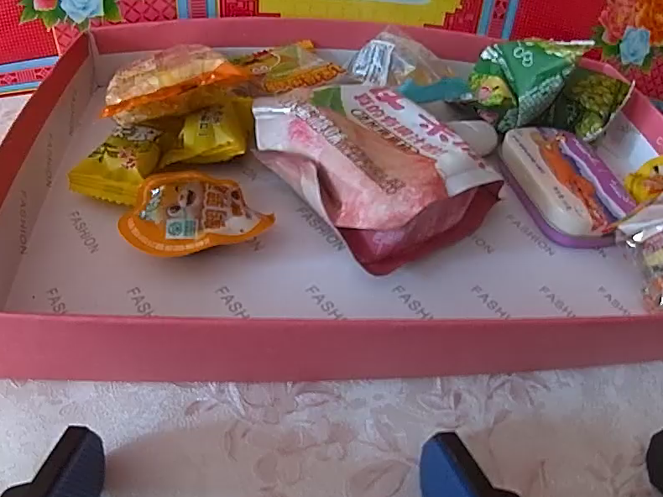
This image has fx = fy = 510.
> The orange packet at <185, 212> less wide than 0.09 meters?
yes
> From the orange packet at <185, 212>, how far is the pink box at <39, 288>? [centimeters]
5.3 centimeters
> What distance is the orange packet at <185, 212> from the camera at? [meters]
0.147 meters
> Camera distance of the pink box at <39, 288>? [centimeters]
15.2 centimeters
